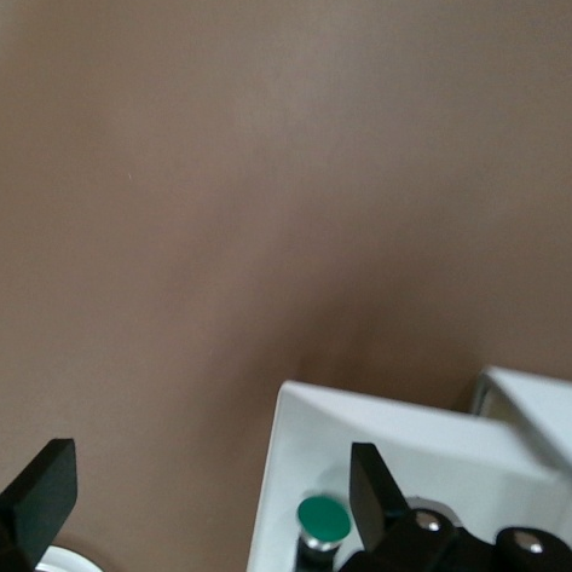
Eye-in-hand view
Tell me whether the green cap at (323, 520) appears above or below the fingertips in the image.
below
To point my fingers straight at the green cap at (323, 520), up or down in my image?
down
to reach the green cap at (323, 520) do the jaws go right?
yep
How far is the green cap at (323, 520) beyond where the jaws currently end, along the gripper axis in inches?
5.9 inches
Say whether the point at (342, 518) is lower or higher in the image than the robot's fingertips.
lower
